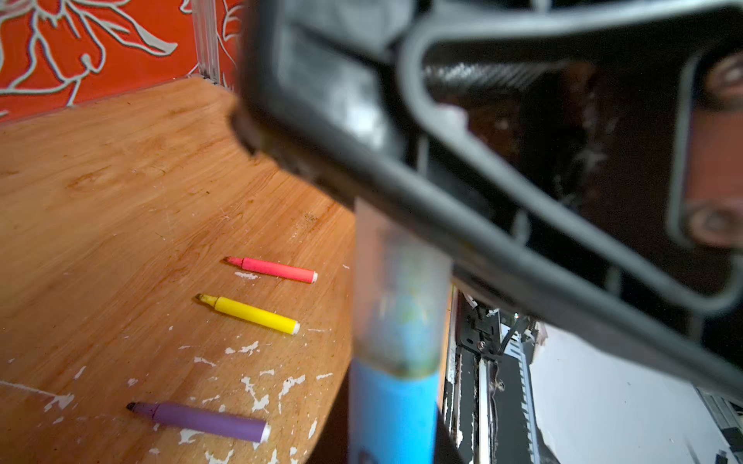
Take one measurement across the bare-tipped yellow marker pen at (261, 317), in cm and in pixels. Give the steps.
Actual size: about 12.4 cm
Edges: (196, 296), (299, 329)
Apparent size = sqrt((299 - 196)^2 + (329 - 296)^2) = 108 px
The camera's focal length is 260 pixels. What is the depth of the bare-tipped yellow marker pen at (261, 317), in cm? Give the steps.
Distance from the camera = focal length * actual size / apparent size = 260 * 12.4 / 108 = 29.9 cm
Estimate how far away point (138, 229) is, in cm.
33.9
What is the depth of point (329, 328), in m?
0.337
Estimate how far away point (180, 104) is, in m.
0.535
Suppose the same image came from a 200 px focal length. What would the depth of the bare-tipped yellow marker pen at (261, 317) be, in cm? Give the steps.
Distance from the camera = focal length * actual size / apparent size = 200 * 12.4 / 108 = 23.0 cm
